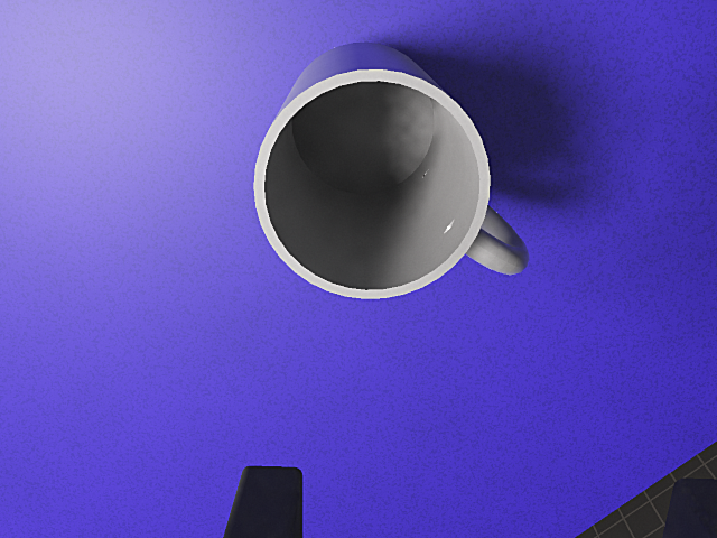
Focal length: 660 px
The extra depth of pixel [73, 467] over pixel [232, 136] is 6.8 cm.
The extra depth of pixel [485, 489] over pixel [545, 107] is 8.1 cm.
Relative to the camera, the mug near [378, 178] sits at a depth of 29.7 cm.
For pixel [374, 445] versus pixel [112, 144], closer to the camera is pixel [112, 144].
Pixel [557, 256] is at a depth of 31.8 cm.
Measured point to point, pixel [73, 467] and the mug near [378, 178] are 23.2 cm apart.
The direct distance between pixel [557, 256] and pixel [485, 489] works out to 14.3 cm.
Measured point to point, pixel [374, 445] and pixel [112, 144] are 20.3 cm apart.
